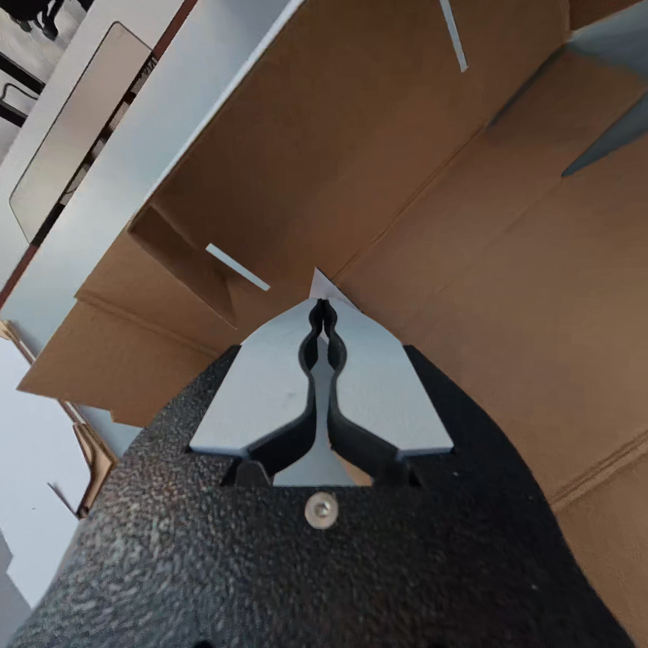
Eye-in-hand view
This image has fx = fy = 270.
Give me the range from the camera to the white table at (105, 158). Report lengths in cm. Roughly is fine. 28 centimeters.
How far do you reckon the cardboard box at (385, 140) is from the white table at (105, 158), in cm? Roughly is fine. It comes to 31 centimeters.
From the camera, how far is point (611, 49), in cm? Roughly is fine. It's roughly 14 centimeters from the lens.
I need to know: is point (366, 340) nearer the camera than point (499, 247) is? Yes or no? Yes
camera to the cardboard box at (385, 140) distance pls
Report lengths in cm. Roughly is fine. Approximately 14 centimeters.
